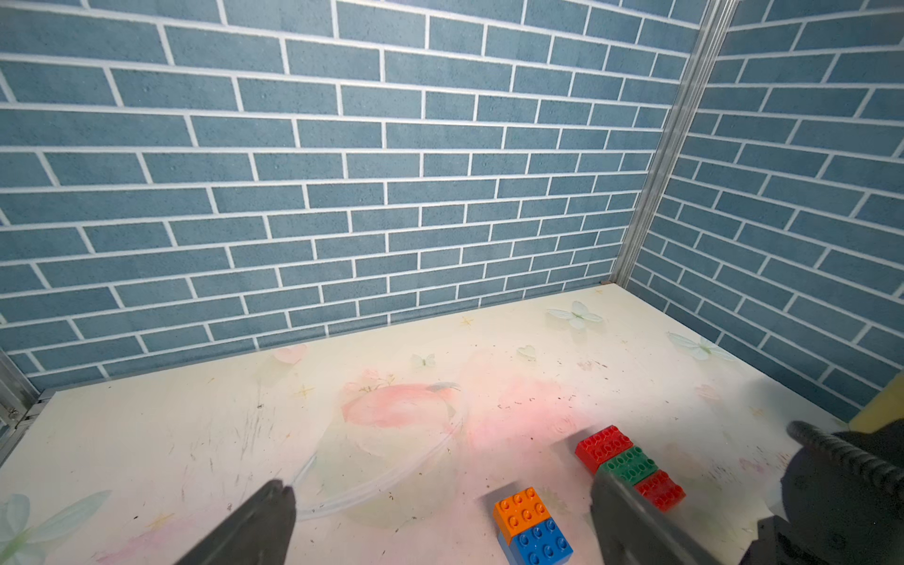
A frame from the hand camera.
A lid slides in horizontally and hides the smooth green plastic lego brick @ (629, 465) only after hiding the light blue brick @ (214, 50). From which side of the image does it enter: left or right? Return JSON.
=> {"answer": "left"}
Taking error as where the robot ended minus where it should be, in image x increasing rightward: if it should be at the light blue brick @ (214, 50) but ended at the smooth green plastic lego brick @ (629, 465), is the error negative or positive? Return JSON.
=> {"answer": "positive"}
